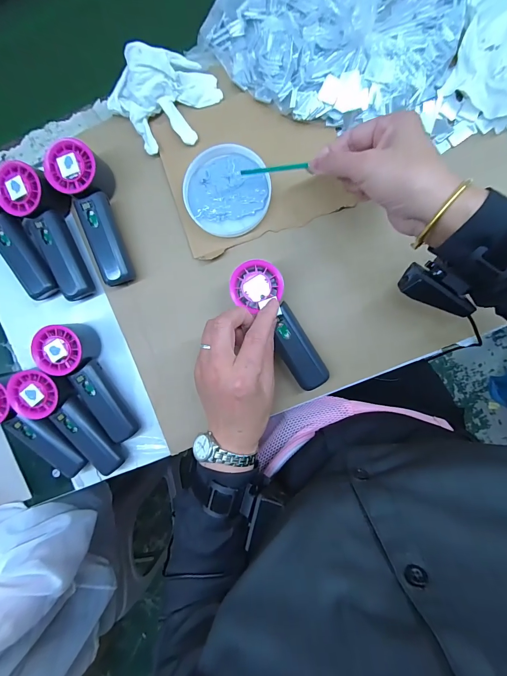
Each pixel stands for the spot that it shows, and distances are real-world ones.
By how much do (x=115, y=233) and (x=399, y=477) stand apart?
380mm

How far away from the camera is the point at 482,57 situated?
35.0cm

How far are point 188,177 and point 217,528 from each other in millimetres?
381

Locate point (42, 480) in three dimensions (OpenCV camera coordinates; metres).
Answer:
(-0.282, 0.191, 0.422)

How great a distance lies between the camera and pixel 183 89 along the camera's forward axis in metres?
0.370

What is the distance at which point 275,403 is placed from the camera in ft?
1.272

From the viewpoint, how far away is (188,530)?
1.056 ft

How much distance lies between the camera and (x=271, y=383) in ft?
1.044

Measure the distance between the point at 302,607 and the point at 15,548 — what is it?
38.3 centimetres

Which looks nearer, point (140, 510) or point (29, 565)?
point (29, 565)

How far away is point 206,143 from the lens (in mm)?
381

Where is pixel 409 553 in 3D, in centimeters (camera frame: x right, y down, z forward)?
(9.2, 12.7, 18.6)

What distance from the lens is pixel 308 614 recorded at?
0.180 m

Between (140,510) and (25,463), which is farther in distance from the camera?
(140,510)

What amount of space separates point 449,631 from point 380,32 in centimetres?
48.6

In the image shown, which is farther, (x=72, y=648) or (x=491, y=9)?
(x=72, y=648)

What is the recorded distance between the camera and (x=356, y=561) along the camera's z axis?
0.195 meters

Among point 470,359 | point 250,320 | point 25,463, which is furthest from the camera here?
point 470,359

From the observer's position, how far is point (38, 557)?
0.387 meters

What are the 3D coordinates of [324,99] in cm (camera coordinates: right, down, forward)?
(7.9, -26.6, 35.2)

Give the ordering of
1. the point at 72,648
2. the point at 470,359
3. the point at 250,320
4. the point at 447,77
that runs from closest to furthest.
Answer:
the point at 250,320 < the point at 447,77 < the point at 72,648 < the point at 470,359

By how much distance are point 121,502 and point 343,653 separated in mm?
829

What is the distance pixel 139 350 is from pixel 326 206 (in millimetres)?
289
